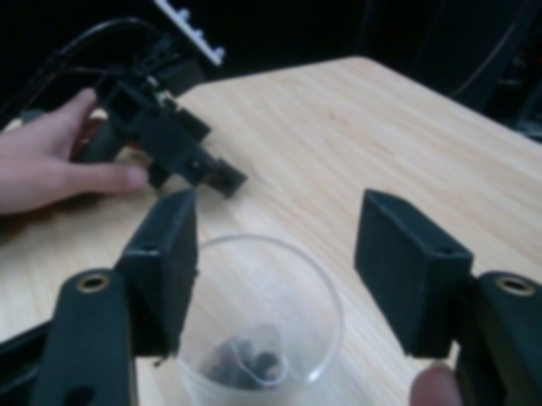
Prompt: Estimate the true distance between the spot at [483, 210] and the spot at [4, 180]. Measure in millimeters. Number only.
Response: 393

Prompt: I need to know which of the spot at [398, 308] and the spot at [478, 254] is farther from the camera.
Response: spot at [478, 254]

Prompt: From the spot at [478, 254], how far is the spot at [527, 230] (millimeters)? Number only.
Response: 69

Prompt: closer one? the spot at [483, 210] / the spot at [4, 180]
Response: spot at [4, 180]

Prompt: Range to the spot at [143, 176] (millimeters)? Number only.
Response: 277

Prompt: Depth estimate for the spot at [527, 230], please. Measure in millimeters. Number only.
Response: 344

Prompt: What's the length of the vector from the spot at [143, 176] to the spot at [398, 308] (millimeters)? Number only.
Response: 234

